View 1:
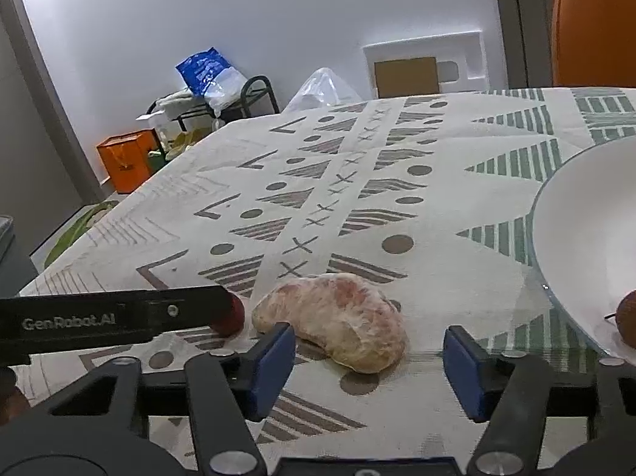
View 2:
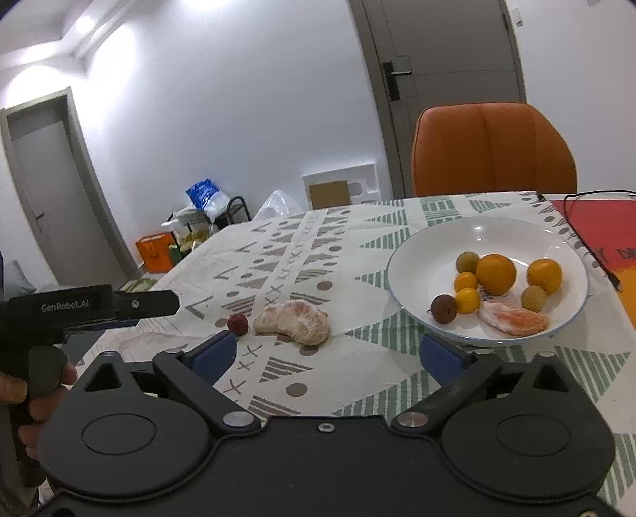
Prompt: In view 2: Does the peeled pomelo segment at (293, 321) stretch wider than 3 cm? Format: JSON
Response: {"value": true}

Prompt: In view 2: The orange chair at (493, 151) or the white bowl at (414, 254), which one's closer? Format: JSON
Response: {"value": "white bowl"}

